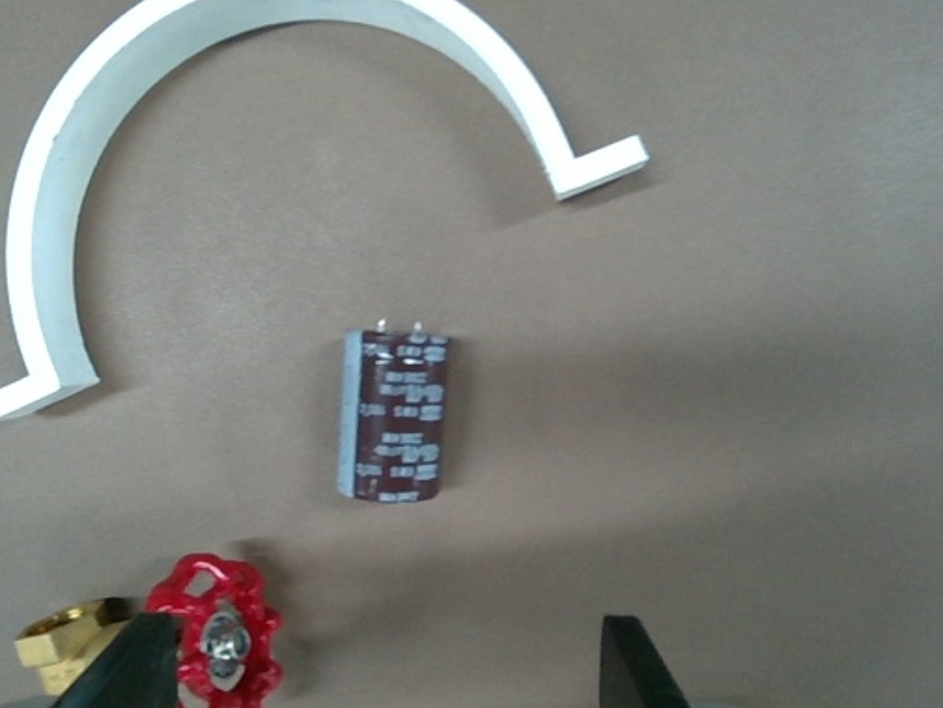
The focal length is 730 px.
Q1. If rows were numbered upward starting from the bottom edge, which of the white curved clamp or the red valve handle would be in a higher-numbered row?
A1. The white curved clamp

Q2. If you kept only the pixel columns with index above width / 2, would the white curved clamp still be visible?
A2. No

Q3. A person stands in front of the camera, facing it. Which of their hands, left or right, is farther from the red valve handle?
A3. Left

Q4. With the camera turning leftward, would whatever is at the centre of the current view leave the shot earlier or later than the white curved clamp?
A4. Earlier

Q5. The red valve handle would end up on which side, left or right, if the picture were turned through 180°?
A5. Right

